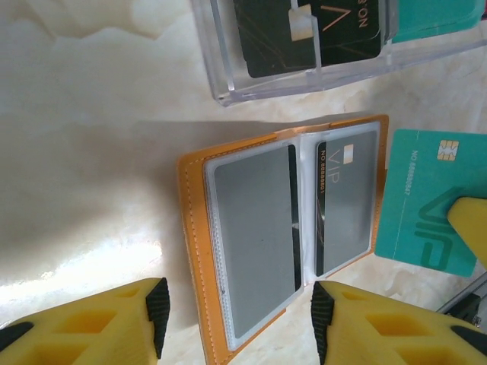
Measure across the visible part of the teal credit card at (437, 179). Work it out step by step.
True size ≈ 8.0 cm
Edges: (424, 266), (445, 132)
Size in pixels = √((445 − 424)² + (266 − 132)²) = 136 px
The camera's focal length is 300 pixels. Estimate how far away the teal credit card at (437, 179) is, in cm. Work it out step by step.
Depth = focal length × true size / size in pixels = 300 × 8.0 / 136 = 17.6 cm
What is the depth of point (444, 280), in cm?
33.9
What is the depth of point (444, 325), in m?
0.06
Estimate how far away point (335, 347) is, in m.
0.07
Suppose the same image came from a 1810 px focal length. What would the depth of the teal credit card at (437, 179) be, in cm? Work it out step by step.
Depth = focal length × true size / size in pixels = 1810 × 8.0 / 136 = 106.5 cm
